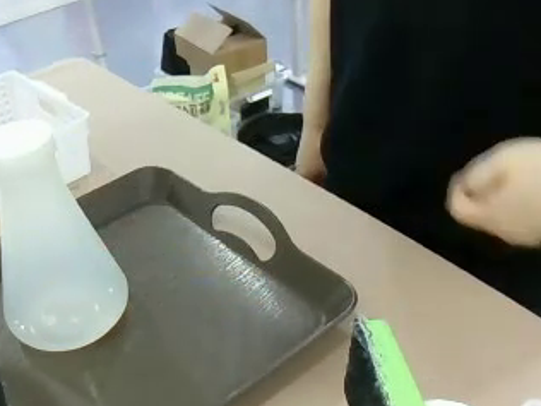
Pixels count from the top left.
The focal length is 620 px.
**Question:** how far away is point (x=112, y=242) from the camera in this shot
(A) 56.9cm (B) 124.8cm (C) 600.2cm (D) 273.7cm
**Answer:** A

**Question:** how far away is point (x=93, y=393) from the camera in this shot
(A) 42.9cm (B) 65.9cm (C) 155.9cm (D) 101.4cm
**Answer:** A

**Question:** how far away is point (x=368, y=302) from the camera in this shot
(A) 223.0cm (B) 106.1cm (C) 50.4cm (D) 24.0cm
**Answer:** C

